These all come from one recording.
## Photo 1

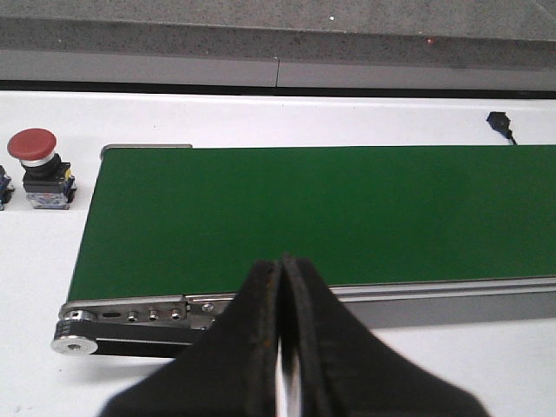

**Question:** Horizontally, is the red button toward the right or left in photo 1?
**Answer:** Left.

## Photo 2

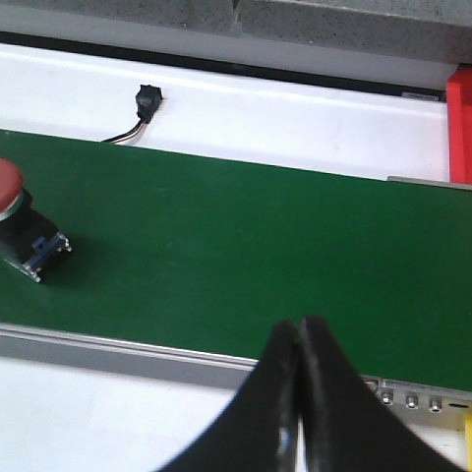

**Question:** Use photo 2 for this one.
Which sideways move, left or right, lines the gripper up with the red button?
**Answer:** Left.

